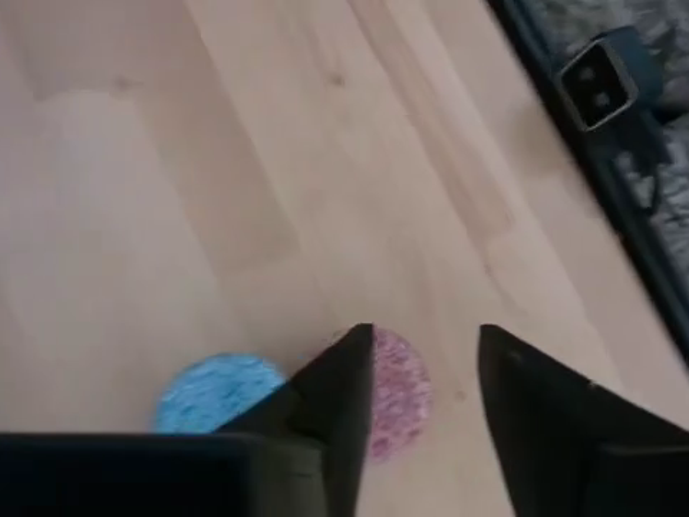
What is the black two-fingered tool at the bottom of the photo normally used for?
It is used for grasping and picking up objects.

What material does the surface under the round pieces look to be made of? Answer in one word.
Wood

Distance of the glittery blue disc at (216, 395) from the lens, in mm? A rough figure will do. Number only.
205

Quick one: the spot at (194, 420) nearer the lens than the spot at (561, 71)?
yes

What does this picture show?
A black gripper is over a light wooden surface with two speckled round pieces on it, one blue and one pink, and a dark edge with a black device at the upper right.

